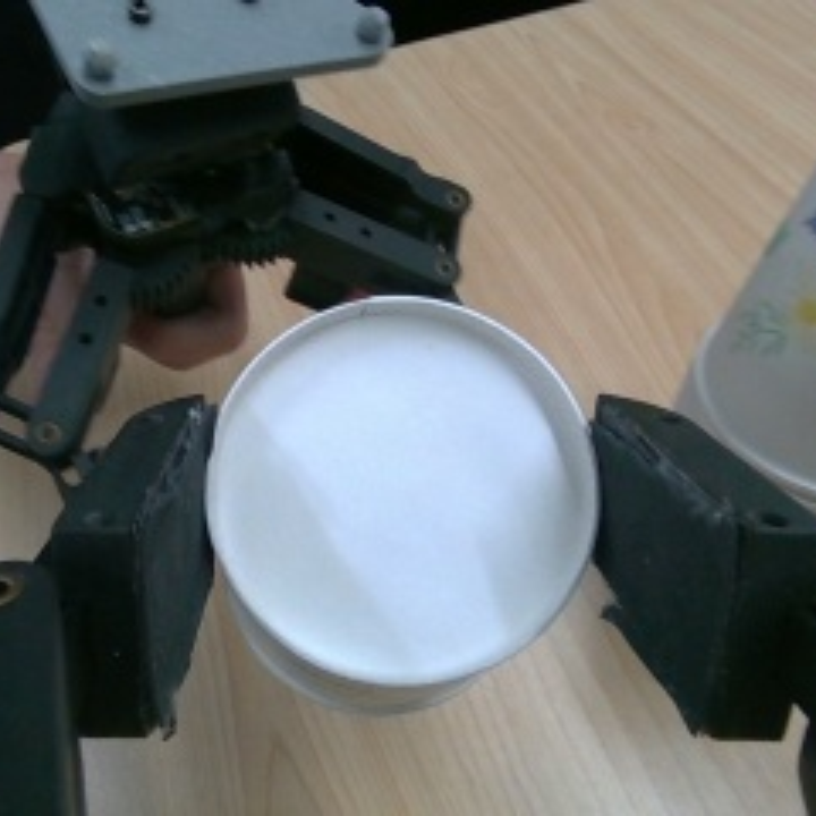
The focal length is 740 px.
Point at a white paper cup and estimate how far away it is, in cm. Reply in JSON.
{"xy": [402, 467], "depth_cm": 9.7}
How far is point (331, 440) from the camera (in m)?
0.10
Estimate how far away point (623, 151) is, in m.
0.44
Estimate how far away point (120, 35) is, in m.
0.14
